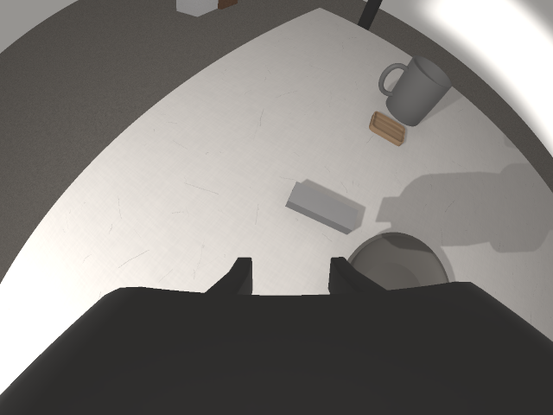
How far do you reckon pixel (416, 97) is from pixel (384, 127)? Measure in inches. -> 3.1
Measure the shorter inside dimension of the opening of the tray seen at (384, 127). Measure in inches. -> 1.7
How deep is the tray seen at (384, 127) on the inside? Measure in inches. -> 0.3
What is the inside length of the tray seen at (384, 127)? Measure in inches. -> 2.4
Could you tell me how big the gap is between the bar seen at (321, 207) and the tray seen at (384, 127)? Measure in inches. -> 6.5
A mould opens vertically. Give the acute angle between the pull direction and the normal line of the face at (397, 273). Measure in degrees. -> 0
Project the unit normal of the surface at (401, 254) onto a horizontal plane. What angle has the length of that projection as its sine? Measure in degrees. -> 26
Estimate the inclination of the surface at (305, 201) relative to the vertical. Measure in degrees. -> 90
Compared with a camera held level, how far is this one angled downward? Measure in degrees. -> 64
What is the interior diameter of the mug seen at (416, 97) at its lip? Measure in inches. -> 3.2
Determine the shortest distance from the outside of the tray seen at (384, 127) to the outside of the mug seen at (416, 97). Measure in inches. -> 0.8
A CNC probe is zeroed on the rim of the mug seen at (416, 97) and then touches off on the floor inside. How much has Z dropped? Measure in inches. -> 4.2
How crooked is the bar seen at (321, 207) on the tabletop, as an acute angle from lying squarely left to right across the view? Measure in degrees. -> 23
